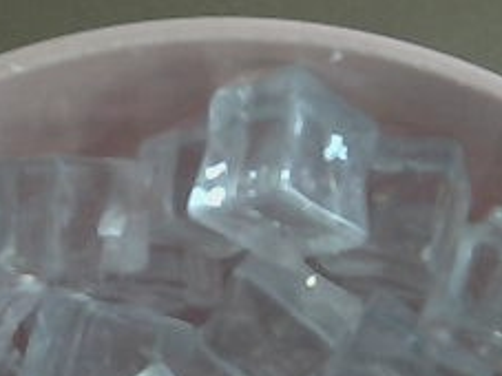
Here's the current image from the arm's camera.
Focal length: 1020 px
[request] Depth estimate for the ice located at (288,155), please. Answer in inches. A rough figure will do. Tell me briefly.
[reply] The ice located at (288,155) sits 6 inches from the camera.
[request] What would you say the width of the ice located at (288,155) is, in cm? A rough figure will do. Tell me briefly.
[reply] The estimated width of the ice located at (288,155) is 3 centimetres.
